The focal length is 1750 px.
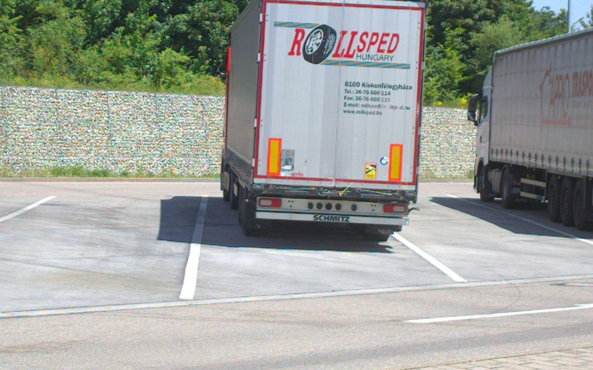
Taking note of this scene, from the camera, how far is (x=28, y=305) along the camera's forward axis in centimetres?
1775

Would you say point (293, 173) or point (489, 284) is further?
point (293, 173)

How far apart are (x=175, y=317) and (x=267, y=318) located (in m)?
0.88

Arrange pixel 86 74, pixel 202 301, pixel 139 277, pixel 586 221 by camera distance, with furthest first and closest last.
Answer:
pixel 86 74, pixel 586 221, pixel 139 277, pixel 202 301

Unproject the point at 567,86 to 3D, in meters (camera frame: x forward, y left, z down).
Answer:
(38.11, -5.85, -2.12)

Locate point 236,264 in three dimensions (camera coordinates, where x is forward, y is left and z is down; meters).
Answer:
(23.70, 0.81, 1.06)

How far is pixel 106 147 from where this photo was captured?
52369 mm

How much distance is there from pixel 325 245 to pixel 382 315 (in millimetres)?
10367

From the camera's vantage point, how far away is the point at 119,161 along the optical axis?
52.6m

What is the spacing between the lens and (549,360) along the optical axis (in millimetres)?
12189

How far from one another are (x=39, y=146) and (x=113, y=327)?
1390 inches

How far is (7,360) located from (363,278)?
1000cm

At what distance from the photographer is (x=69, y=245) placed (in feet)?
83.2

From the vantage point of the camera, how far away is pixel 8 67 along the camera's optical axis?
172 feet

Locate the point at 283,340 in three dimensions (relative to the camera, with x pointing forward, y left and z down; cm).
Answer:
(1467, 11, 130)

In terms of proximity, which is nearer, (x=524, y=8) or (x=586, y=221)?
(x=586, y=221)

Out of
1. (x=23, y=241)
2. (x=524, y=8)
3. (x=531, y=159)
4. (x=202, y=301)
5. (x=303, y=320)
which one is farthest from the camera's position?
(x=524, y=8)

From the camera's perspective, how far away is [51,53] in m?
53.7

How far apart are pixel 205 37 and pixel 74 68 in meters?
7.11

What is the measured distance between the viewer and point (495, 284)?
22423 mm

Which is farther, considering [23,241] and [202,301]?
[23,241]

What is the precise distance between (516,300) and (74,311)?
199 inches

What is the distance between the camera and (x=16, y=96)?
50.2 meters
